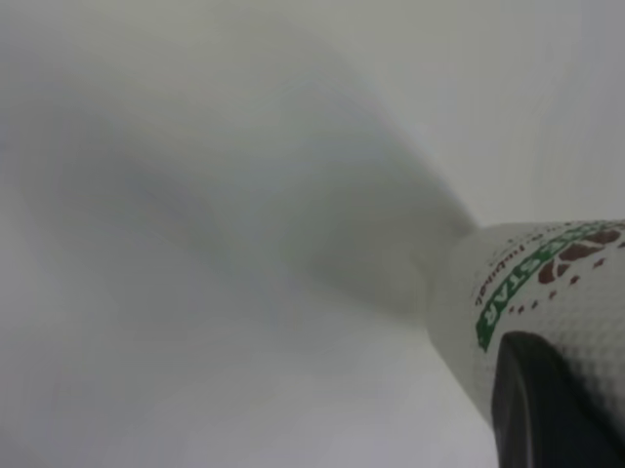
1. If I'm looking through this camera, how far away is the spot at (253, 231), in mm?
246 millimeters, roughly.
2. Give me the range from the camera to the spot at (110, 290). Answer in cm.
Looks like 23.6 centimeters.
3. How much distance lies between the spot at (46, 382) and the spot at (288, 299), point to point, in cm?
9.9 centimeters
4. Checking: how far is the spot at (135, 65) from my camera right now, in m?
0.222 meters, roughly.
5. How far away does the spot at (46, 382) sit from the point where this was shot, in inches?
Somewhere near 9.2 inches.
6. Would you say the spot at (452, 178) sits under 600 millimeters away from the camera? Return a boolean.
True
